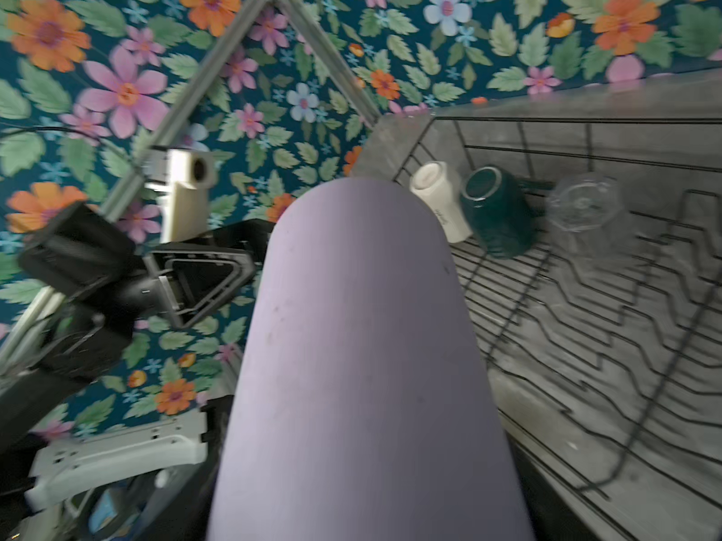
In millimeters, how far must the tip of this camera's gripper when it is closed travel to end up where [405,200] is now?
73

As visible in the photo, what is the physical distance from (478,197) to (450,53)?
1.344ft

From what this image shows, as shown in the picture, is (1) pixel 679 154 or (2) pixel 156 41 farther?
(2) pixel 156 41

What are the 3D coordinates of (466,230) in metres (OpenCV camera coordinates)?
(0.163, -0.058, 0.464)

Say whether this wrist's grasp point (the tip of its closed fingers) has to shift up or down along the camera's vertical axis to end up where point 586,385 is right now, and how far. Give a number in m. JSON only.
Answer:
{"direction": "down", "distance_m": 0.072}

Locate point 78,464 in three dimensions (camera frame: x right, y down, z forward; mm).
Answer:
(-363, 232, 398)

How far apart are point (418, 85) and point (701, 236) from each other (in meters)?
0.595

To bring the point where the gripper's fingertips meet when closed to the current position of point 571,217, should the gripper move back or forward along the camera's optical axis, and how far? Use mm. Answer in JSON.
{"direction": "forward", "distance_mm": 216}

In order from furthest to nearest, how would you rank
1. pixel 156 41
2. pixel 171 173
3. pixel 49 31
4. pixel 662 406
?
pixel 156 41 > pixel 49 31 > pixel 662 406 > pixel 171 173

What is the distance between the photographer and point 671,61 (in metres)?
0.420

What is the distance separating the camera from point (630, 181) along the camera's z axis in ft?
1.291

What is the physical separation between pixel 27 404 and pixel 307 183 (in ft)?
2.230

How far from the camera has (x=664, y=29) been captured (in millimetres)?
396

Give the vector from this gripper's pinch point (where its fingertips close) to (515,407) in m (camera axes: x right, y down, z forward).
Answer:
(0.189, 0.109, 0.278)

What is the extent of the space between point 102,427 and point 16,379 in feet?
1.705

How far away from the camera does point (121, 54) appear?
55.5cm

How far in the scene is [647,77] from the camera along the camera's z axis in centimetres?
45.1

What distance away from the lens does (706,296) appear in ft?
1.007

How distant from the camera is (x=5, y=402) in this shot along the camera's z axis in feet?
0.989

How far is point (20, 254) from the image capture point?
258mm

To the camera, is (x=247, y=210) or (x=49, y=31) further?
(x=247, y=210)

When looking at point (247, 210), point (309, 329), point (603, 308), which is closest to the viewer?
point (309, 329)

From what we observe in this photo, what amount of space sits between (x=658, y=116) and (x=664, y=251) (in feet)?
0.653

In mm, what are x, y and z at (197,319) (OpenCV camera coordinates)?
(-131, 37, 246)

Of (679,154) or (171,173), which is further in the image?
(679,154)

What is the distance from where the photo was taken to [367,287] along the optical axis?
0.077 meters

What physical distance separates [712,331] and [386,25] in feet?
2.275
